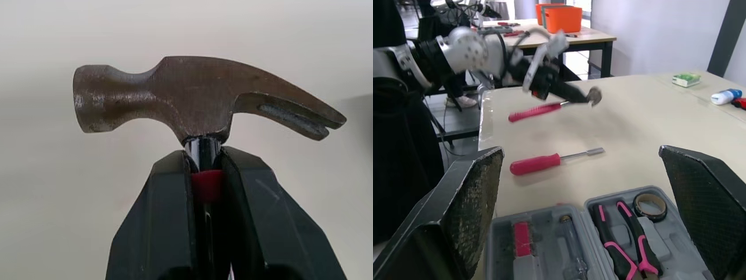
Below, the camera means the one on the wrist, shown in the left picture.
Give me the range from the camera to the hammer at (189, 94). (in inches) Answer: 4.0 inches
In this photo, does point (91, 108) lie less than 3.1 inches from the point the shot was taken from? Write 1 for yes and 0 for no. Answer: 0
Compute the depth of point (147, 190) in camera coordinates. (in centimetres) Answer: 7.6 centimetres
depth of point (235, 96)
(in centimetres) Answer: 10.1 centimetres
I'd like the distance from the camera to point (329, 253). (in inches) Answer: 2.4 inches
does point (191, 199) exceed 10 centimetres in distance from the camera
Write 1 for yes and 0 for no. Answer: 0
